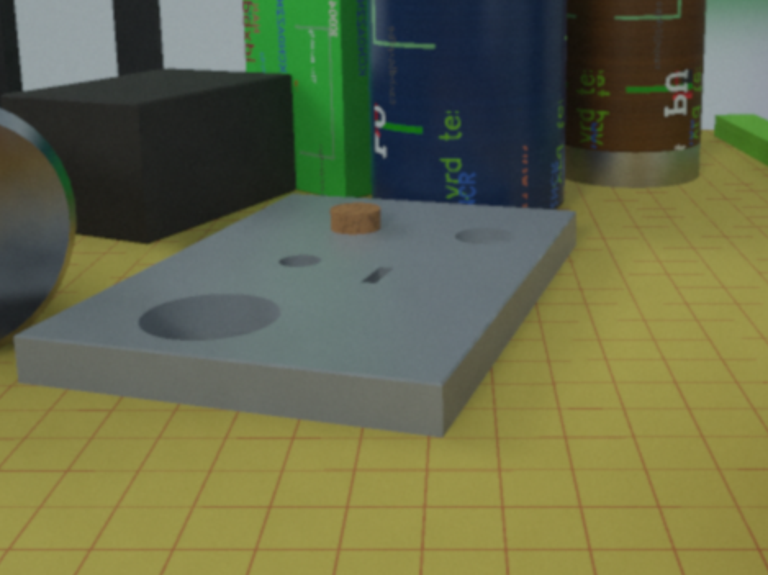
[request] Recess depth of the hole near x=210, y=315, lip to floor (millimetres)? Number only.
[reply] 10
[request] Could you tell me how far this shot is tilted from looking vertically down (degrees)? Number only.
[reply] 72
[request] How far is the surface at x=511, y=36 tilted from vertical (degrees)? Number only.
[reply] 0
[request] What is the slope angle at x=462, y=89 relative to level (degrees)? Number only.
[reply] 90
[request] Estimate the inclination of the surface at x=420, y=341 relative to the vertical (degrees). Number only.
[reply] 90
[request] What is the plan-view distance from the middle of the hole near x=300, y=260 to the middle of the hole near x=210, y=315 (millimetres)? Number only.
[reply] 49
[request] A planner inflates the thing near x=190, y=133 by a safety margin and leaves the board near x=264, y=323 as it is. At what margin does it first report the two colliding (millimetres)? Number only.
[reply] 31
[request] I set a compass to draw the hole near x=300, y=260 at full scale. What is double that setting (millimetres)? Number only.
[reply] 12
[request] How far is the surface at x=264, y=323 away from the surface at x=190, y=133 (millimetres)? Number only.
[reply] 130
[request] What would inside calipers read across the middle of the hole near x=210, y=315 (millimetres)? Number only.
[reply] 34
